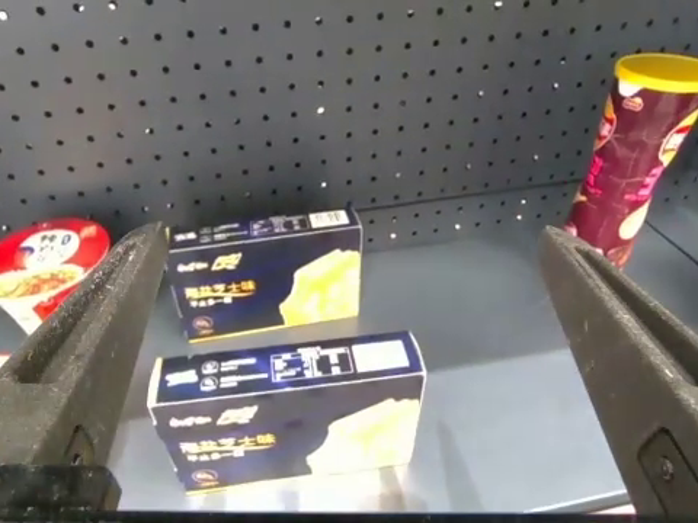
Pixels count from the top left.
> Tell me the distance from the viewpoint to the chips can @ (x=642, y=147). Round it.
~39 cm
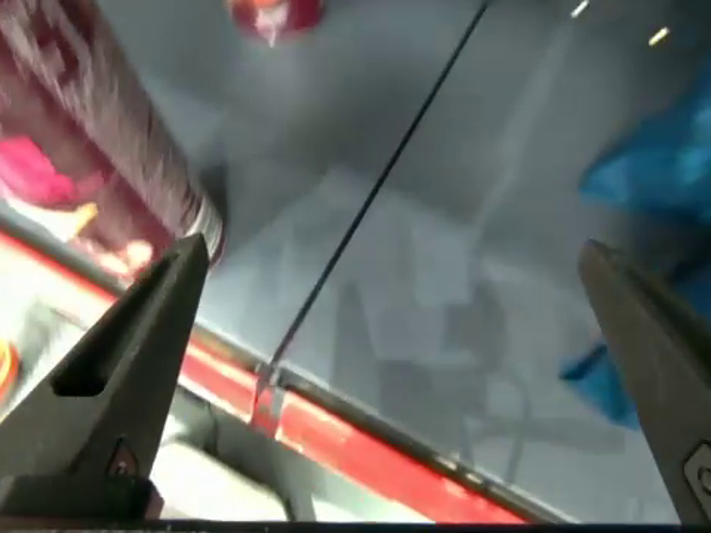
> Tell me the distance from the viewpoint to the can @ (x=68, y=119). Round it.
~14 cm
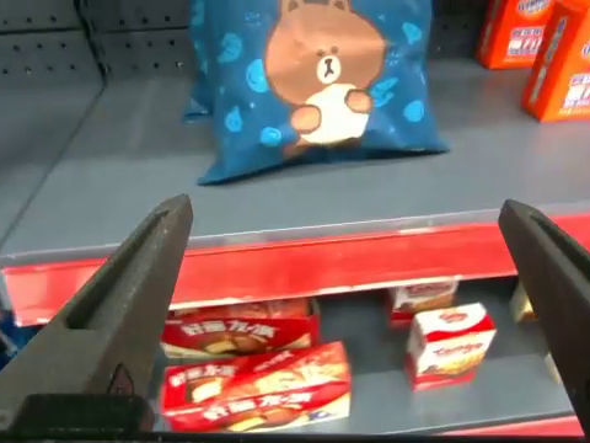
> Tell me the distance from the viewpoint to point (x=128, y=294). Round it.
~8 cm
